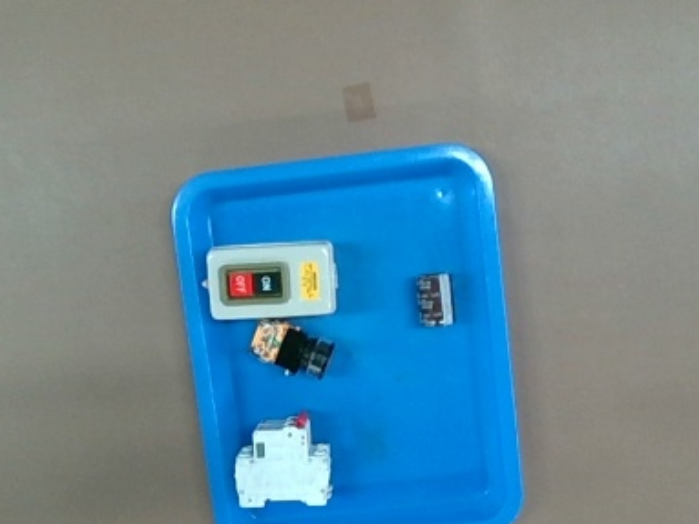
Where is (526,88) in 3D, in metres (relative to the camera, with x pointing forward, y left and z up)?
(0.594, -0.147, 0.143)

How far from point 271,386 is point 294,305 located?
95 millimetres

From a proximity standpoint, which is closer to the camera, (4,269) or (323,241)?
(323,241)

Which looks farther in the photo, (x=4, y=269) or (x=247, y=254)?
(x=4, y=269)

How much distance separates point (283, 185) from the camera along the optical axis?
1.933 ft

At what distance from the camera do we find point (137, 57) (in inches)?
23.77

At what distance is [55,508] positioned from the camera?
0.626 meters

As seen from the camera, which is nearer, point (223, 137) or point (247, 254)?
point (247, 254)

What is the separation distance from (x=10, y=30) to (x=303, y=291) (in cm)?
33.4

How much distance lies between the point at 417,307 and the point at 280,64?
0.765ft

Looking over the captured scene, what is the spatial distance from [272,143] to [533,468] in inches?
14.20

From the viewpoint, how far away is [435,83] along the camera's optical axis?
596mm

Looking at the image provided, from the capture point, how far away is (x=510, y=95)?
23.42 inches

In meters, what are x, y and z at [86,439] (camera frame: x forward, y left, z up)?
(0.622, 0.233, -0.158)

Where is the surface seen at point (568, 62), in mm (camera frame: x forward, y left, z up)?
(592, -182, 164)

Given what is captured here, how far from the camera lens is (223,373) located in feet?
1.968

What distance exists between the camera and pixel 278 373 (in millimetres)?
611

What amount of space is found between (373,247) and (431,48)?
0.562 ft

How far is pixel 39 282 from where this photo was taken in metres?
0.616

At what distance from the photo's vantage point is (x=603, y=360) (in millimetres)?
603

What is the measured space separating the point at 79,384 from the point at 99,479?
8.8cm
